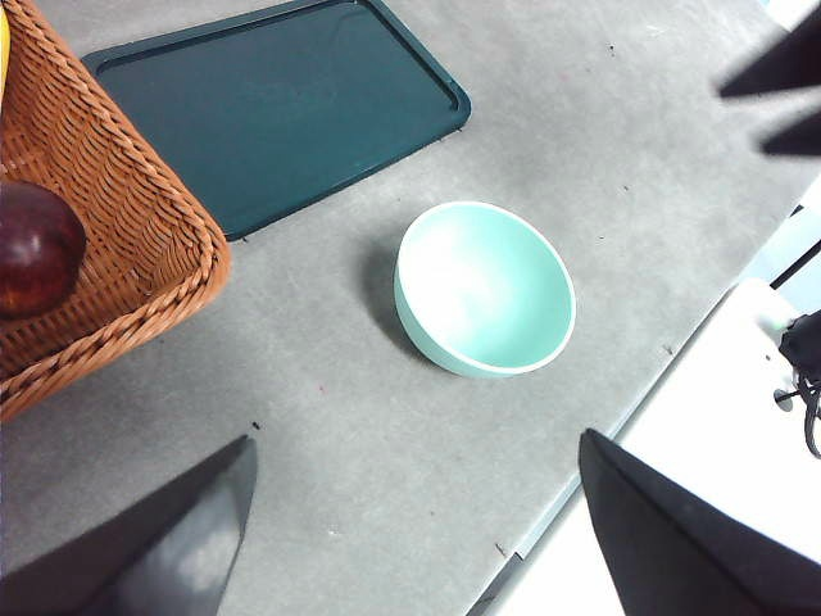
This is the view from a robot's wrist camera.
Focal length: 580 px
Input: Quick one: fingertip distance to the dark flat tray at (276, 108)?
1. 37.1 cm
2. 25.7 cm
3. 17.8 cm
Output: 1. 37.1 cm
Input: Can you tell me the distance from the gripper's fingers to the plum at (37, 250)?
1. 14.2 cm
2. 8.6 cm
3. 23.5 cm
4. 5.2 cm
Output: 3. 23.5 cm
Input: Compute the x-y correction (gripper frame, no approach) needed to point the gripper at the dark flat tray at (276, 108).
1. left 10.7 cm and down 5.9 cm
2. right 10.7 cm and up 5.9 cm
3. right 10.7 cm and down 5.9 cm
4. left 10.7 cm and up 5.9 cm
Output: 4. left 10.7 cm and up 5.9 cm
